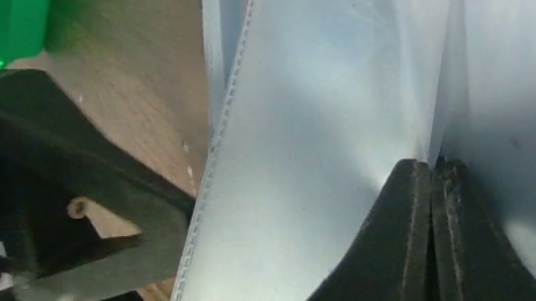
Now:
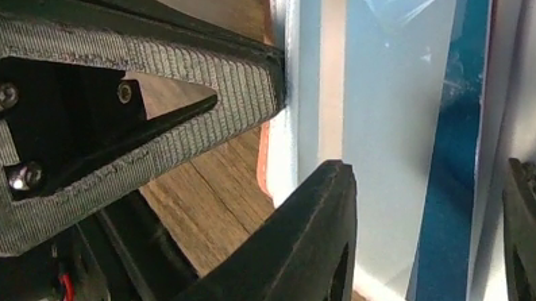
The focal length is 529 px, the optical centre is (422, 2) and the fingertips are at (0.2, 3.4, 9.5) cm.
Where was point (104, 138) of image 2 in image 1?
[61, 251]
